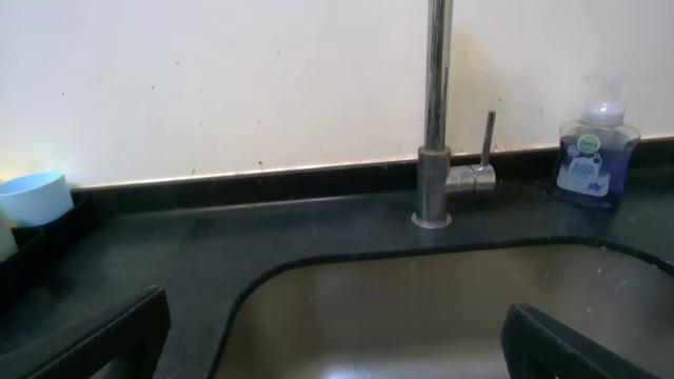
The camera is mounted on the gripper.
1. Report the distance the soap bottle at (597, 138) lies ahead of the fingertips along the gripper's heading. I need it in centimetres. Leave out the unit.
32.3
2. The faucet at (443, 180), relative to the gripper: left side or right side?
right
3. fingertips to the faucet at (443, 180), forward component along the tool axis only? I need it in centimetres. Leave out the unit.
28.7
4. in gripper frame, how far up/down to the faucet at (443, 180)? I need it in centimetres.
down: 9.8
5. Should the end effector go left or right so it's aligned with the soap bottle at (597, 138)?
right
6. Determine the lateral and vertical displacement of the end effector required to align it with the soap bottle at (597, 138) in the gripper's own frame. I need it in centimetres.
right: 30.3, then down: 5.9
